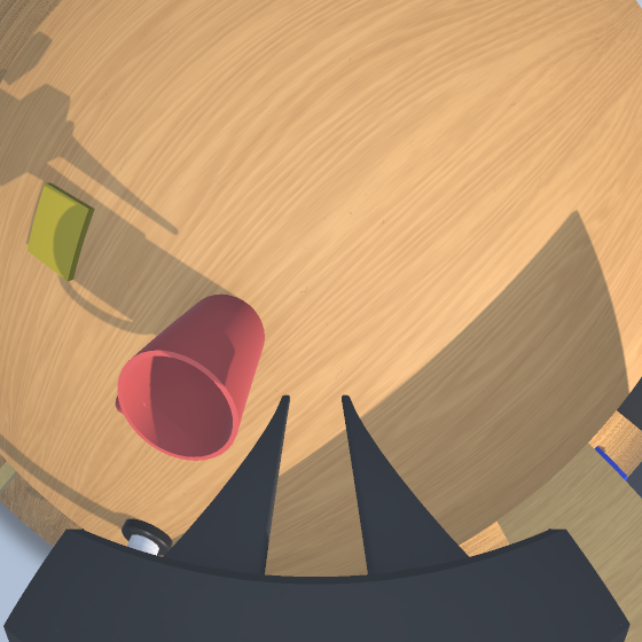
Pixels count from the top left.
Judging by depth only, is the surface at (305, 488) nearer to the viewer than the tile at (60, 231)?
Nope
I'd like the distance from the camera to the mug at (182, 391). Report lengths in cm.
The camera is 20.4 cm from the mug at (182, 391).
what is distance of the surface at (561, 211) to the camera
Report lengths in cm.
It's about 22.4 cm away.
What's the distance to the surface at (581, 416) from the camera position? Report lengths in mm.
It's about 320 mm away.
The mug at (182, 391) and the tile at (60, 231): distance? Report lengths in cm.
Roughly 19.9 cm in a straight line.
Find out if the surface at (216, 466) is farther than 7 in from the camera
Yep
